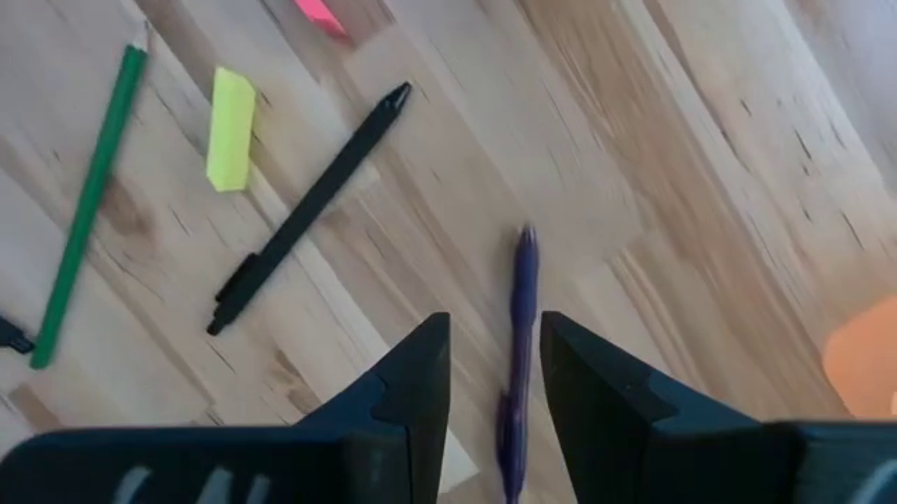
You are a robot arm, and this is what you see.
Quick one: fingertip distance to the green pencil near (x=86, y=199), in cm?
20.8cm
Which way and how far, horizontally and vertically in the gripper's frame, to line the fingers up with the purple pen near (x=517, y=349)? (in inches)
0.7in right, 2.3in down
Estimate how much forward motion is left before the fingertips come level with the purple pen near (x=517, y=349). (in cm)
8.4cm
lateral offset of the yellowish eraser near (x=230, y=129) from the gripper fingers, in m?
0.105m left
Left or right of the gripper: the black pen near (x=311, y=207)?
left
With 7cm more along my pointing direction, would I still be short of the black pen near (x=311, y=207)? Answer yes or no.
yes
